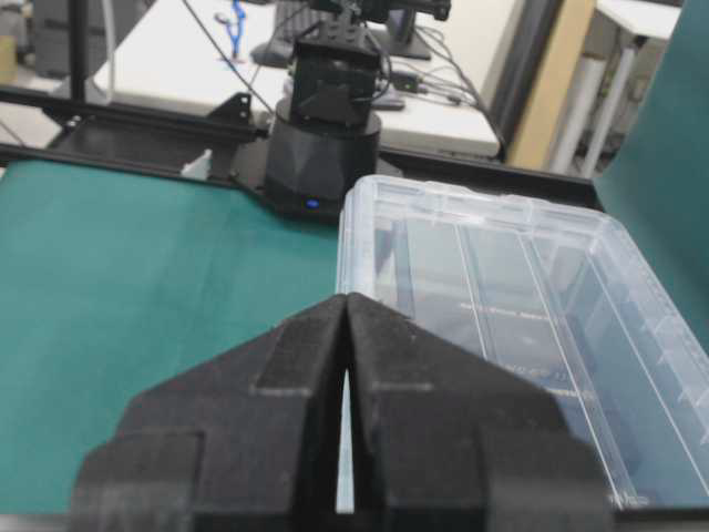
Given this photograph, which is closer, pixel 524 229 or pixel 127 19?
pixel 524 229

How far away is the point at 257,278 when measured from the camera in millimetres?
671

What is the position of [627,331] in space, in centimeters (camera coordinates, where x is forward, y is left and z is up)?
(44.0, -16.9, -3.4)

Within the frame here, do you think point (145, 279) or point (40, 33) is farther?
point (40, 33)

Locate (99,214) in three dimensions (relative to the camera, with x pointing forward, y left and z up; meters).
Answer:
(0.724, 0.253, 0.062)

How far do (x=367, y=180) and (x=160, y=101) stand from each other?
26.28 inches

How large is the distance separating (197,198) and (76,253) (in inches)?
6.42

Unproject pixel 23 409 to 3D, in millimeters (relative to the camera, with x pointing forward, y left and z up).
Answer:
(491, 223, -91)

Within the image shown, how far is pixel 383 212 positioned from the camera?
494mm

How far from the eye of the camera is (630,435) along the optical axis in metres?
0.404

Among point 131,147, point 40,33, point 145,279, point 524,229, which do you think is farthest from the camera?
point 40,33

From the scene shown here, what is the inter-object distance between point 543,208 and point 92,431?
1.131ft

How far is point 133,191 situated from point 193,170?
75 millimetres

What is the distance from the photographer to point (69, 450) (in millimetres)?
467

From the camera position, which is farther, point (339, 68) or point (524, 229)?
point (339, 68)

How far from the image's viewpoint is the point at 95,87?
1015 millimetres

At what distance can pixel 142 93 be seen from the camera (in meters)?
1.055

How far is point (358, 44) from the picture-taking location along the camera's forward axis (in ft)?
2.351

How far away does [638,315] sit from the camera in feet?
1.426

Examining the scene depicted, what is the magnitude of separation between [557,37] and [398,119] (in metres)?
0.742

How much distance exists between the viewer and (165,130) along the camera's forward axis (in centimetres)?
93.3

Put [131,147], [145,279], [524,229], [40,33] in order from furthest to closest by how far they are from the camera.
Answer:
1. [40,33]
2. [131,147]
3. [145,279]
4. [524,229]

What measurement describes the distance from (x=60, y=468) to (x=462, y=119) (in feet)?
3.241
